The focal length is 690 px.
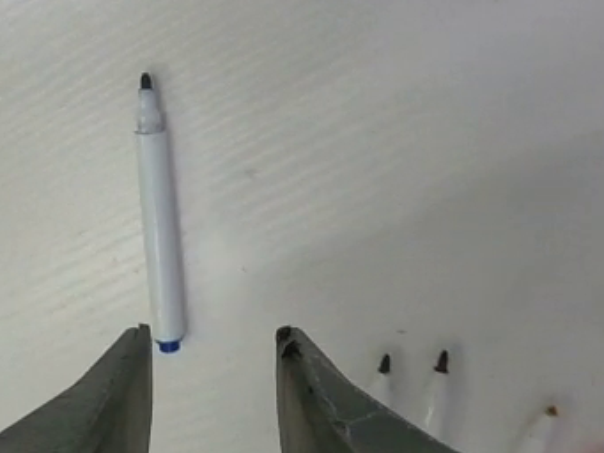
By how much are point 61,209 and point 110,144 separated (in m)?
0.03

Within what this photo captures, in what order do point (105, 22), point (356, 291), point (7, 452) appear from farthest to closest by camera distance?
1. point (356, 291)
2. point (105, 22)
3. point (7, 452)

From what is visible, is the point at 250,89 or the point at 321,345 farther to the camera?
the point at 321,345

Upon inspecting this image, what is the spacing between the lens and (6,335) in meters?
0.22

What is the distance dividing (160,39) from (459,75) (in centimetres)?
8.4

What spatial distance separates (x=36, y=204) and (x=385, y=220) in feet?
0.35

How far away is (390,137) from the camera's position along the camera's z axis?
0.668ft

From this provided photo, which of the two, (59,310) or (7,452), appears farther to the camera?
(59,310)

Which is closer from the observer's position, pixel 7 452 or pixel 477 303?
pixel 7 452

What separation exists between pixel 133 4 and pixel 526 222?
130 millimetres

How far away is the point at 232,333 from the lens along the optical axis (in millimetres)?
223

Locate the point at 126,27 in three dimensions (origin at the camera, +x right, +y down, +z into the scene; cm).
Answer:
(-5.0, -5.6, 19.3)

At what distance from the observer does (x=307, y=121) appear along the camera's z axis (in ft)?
0.66

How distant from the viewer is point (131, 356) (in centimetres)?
12.0

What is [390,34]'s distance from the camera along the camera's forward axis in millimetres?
195

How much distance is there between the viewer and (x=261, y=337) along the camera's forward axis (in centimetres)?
22.3

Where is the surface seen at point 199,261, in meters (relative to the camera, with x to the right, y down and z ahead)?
(-0.032, 0.011, 0.215)

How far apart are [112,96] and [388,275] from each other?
0.10 metres

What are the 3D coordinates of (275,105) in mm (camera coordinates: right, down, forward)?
(-8, -35, 200)

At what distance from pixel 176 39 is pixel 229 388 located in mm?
113

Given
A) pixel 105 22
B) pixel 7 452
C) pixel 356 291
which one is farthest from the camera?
pixel 356 291

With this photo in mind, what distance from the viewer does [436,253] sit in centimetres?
21.4

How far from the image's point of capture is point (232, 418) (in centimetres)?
23.3
